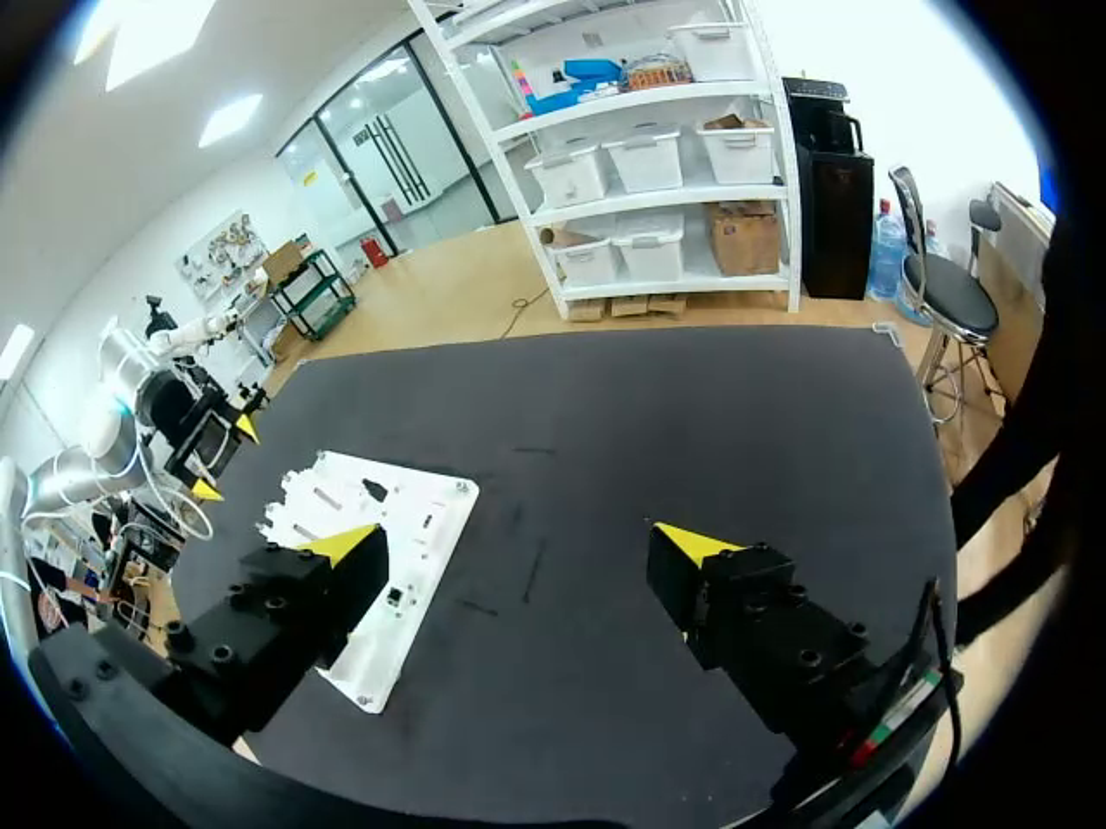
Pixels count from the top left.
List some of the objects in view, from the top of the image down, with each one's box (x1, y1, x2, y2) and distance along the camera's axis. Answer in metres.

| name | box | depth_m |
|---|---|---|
| white plastic bin | [603, 123, 683, 193] | 1.058 |
| white plastic bin | [696, 126, 774, 185] | 0.886 |
| white plastic bin | [525, 138, 607, 207] | 1.200 |
| white storage shelf | [525, 171, 788, 226] | 1.063 |
| cardboard box | [707, 200, 779, 276] | 1.135 |
| white plastic bin | [613, 211, 684, 282] | 1.303 |
| white plastic bin | [550, 223, 619, 287] | 1.490 |
| white storage shelf | [562, 233, 790, 301] | 1.353 |
| red fire extinguisher | [361, 237, 389, 268] | 3.486 |
| cardboard box | [263, 242, 304, 285] | 2.683 |
| cardboard box | [648, 294, 686, 314] | 1.479 |
| cardboard box | [612, 295, 648, 318] | 1.555 |
| cardboard box | [569, 299, 607, 321] | 1.659 |
| white pegboard | [257, 452, 479, 713] | 0.347 |

